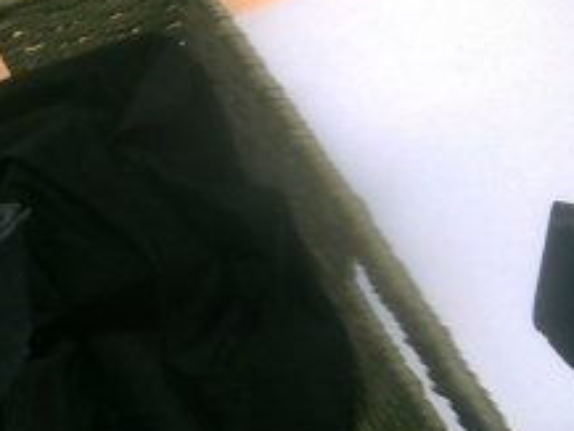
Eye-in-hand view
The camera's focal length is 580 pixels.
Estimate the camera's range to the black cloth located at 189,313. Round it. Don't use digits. nine inches
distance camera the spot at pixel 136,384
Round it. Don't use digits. nine inches
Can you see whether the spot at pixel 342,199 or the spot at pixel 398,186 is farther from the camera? the spot at pixel 398,186
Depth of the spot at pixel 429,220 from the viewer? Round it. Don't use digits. twelve inches
